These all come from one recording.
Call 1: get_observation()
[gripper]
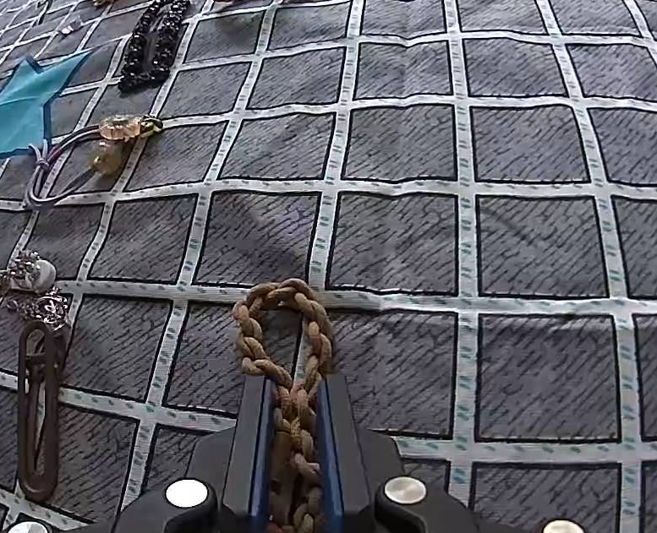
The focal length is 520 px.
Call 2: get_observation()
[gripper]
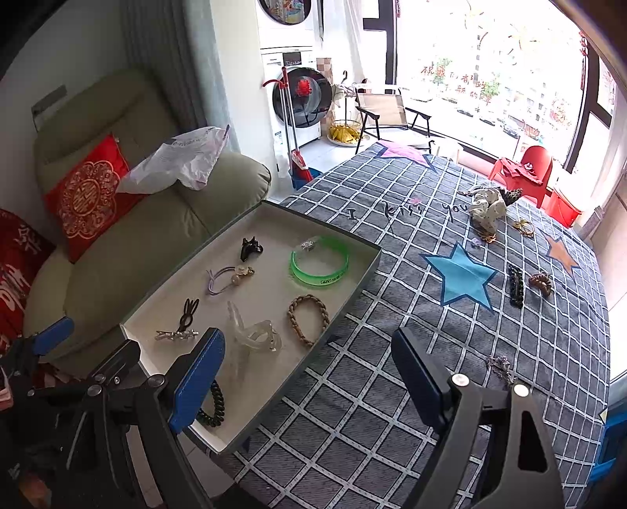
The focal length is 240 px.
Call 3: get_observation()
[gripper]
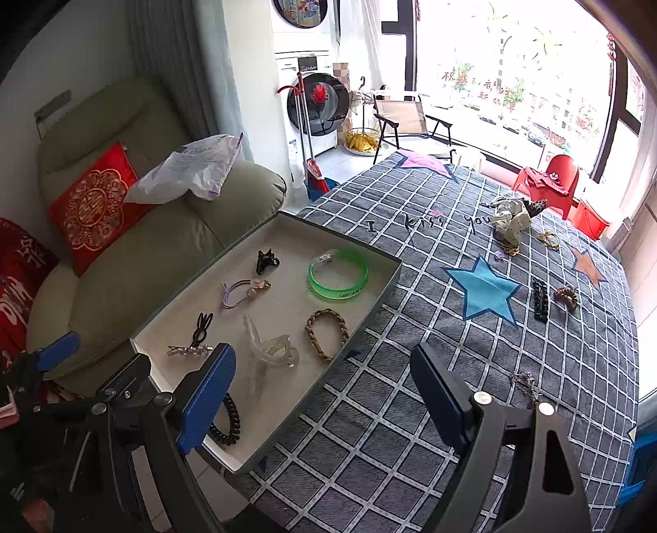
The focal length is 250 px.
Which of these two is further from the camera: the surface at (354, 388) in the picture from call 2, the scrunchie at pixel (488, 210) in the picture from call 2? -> My answer is the scrunchie at pixel (488, 210) in the picture from call 2.
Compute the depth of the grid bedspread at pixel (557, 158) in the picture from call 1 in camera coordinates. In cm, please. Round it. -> 15 cm, roughly.
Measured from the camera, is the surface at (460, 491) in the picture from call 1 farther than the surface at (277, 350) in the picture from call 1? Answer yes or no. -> No.
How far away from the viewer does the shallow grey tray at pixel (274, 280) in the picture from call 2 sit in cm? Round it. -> I'd say 31 cm.
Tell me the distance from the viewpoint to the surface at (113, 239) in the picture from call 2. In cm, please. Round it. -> Maybe 56 cm.
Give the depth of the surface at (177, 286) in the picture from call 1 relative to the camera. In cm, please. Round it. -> The surface at (177, 286) in the picture from call 1 sits about 16 cm away.
